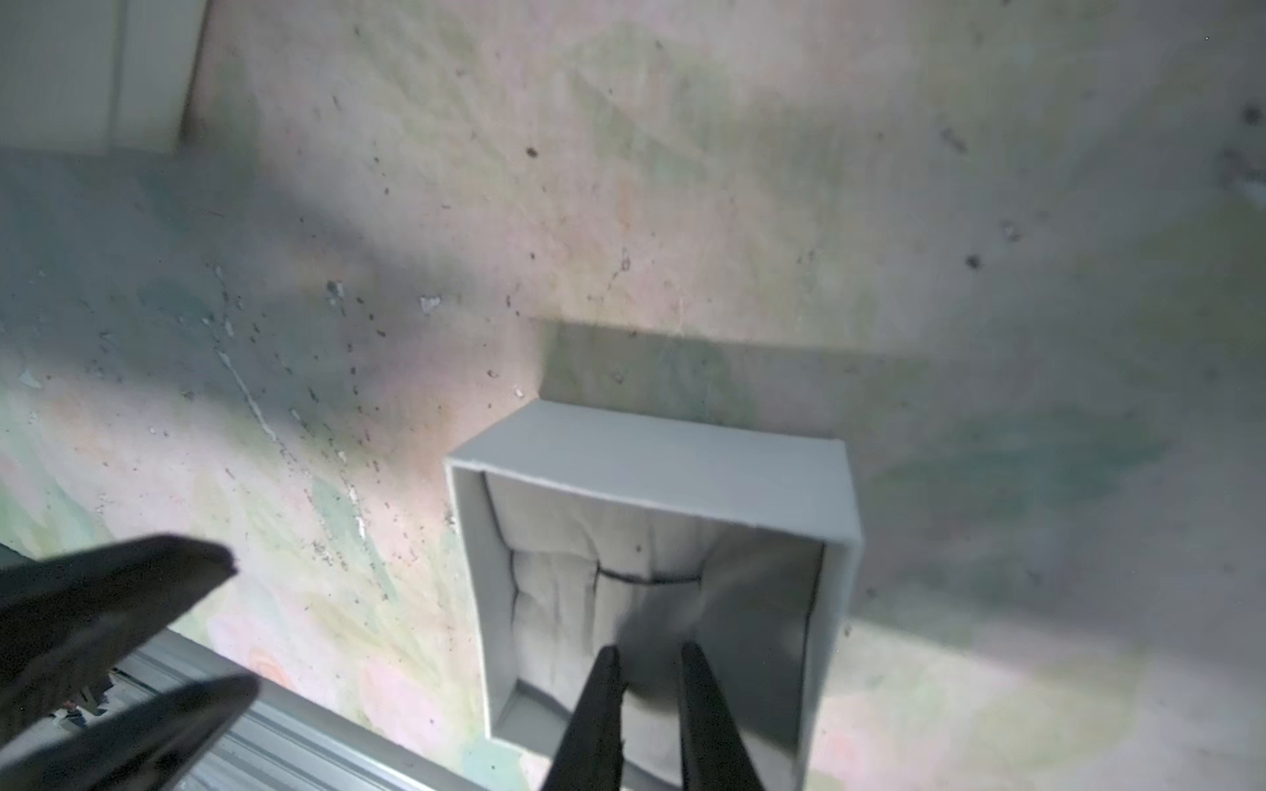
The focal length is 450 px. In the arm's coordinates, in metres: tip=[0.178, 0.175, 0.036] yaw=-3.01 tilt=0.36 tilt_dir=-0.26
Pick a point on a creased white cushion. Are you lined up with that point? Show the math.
Creased white cushion: pixel (562, 581)
Going straight down, the gripper lands at: (642, 663)
Offset right in the image ≈ -0.020 m
Offset up in the image ≈ 0.012 m
Image right, in the arm's axes = (cos(yaw), sin(yaw)) = (cos(-3.01), sin(-3.01)) = (-0.991, -0.131)
Image up, in the arm's axes = (-sin(yaw), cos(yaw)) = (0.131, -0.991)
Move = offset right * image right + offset up * image up = -0.020 * (-0.991, -0.131) + 0.012 * (0.131, -0.991) = (0.021, -0.009) m
Target = tip + move = (0.178, 0.175) + (0.021, -0.009) = (0.199, 0.166) m
Distance to move = sqrt(0.021^2 + (-0.009)^2) = 0.023 m
Lined up (within 0.02 m)? 0.023 >= 0.02, so no
